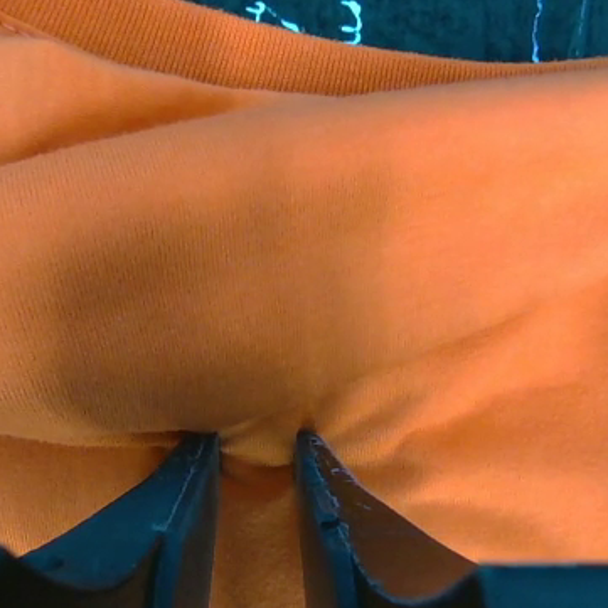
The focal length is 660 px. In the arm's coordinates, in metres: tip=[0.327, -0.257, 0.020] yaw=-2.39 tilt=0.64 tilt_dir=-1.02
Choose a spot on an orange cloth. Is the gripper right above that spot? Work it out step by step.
Orange cloth: pixel (63, 216)
Where the gripper would land: (256, 451)
Offset right in the picture ≈ -0.036 m
Offset up in the picture ≈ 0.052 m
Picture right, in the arm's axes = (cos(yaw), sin(yaw)) = (cos(-2.39), sin(-2.39)) = (-0.731, -0.683)
Picture up, in the arm's axes = (-sin(yaw), cos(yaw)) = (0.683, -0.731)
Move = offset right * picture right + offset up * picture up = -0.036 * (-0.731, -0.683) + 0.052 * (0.683, -0.731) = (0.062, -0.013) m
Target = tip + move = (0.327, -0.257) + (0.062, -0.013) = (0.389, -0.270) m
Distance to move = sqrt(0.062^2 + (-0.013)^2) = 0.063 m
Lined up (within 0.02 m)? 0.063 >= 0.02, so no
